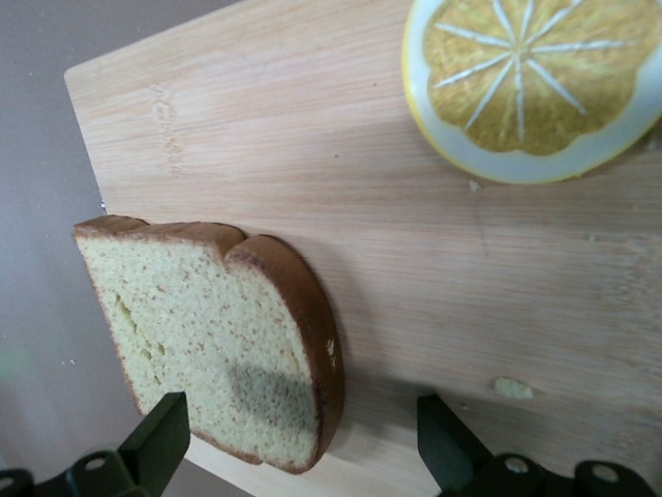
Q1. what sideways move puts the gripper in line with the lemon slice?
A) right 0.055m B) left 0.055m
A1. A) right 0.055m

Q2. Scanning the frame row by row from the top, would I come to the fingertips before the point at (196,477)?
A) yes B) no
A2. A) yes

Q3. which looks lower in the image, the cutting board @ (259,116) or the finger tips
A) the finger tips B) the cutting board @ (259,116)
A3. A) the finger tips

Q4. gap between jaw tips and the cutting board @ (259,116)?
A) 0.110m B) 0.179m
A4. A) 0.110m

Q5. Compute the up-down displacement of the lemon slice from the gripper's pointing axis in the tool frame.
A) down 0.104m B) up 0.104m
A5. B) up 0.104m

